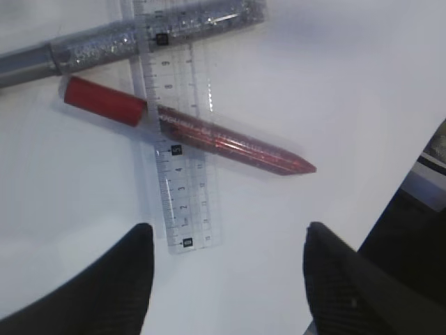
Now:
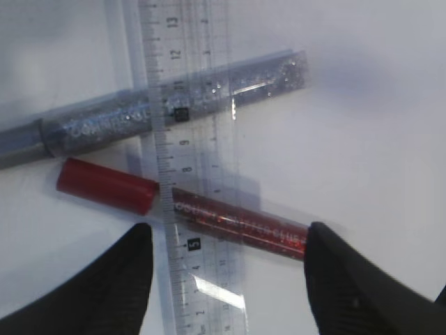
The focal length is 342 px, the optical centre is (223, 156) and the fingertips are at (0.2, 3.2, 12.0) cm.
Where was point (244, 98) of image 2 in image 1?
[213, 28]
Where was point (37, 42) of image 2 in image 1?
out of view
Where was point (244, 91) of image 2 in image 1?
[214, 21]
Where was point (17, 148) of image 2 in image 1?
[33, 64]
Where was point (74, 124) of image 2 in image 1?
[77, 45]
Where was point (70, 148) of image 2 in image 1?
[74, 66]
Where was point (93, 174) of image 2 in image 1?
[93, 89]
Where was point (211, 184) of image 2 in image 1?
[188, 100]
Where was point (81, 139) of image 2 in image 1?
[83, 58]
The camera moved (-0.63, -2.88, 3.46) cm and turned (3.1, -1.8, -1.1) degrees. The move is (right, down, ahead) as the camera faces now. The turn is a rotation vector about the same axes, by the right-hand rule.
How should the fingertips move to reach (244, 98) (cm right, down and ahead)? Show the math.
In image 1: (213, 28)
Lens distortion: small
With the camera's turn undone = (213, 28) rotated by (-3.1, 1.8, 1.1) degrees = (226, 49)
Shift in y = 49 − 98 = -49 px
Pixels from centre = 49 − 156 = -107 px
Depth = (focal length × move down − pixels from centre × move ahead) / shift = (342 × (-2.88) − (-107) × 3.46) / (-49) = (-984.96 − (-370.22)) / (-49) = -614.74 / (-49) = 12.5 cm
Right of the camera = (x − centre x) × depth / focal length = (244 − 223) × 12.5 / 342 = 0.8 cm
Down from the camera = (y − centre y) × depth / focal length = (98 − 156) × 12.5 / 342 = -2.1 cm
Offset = (right, down, depth) − fingertips = (0.8, -2.1, 12.5) − (0.2, 3.2, 12.0) = (0.6, -5.3, 0.5) cm
Is that point where the fingertips would close? no
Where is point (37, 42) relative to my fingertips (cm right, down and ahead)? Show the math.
In image 1: out of view, so can't triangulate
Depth ≈ 11.6 cm
Right of the camera = (x − centre x) × depth / focal length = (37 − 223) × 11.6 / 342 = -6.3 cm
Down from the camera = (y − centre y) × depth / focal length = (42 − 156) × 11.6 / 342 = -3.9 cm
Offset = (right, down, depth) − fingertips = (-6.3, -3.9, 11.6) − (0.2, 3.2, 12.0) = (-6.5, -7.1, -0.4) cm
Is that point where the fingertips would close? no
